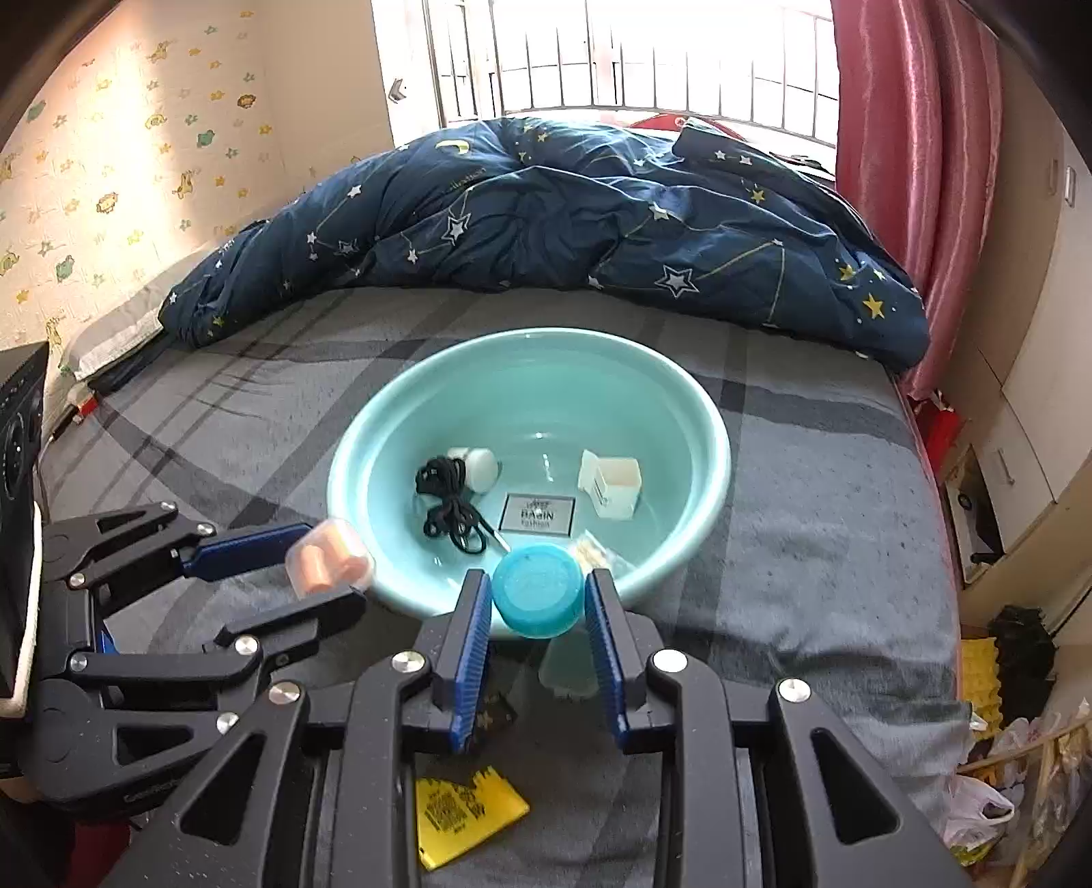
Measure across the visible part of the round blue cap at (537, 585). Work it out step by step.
True span ≈ 2.9 cm
Edges: (537, 545), (537, 637)
Span in pixels = 637 - 545 = 92 px
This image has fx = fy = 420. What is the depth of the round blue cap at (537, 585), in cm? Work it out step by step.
Depth = focal length × true span / span in pixels = 420 × 2.9 / 92 = 13.2 cm
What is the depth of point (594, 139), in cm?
54.4
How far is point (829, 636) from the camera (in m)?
0.227
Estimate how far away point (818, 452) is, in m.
0.347
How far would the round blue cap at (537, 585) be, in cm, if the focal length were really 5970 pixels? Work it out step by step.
Depth = focal length × true span / span in pixels = 5970 × 2.9 / 92 = 188.2 cm
